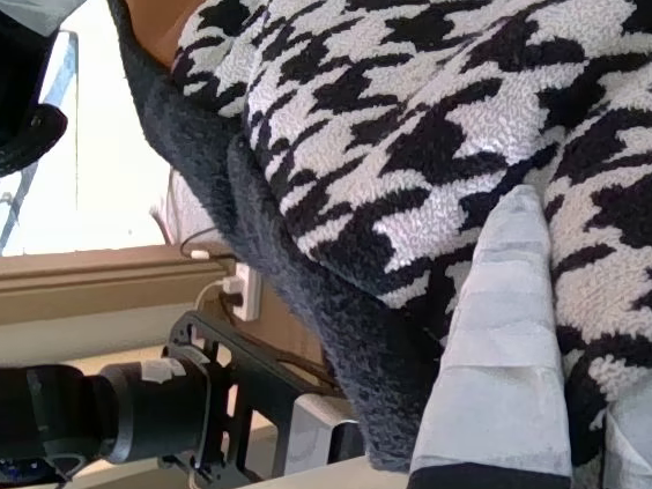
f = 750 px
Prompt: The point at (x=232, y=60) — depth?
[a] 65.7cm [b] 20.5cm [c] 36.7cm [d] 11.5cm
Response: b

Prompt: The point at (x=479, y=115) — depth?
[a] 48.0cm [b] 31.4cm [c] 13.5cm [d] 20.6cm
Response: c

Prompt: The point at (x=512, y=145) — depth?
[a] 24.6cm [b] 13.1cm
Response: b

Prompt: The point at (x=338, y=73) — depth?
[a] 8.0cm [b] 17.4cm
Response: b

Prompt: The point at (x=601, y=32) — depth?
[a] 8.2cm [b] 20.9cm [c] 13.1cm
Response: c

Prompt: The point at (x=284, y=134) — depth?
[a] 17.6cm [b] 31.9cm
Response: a

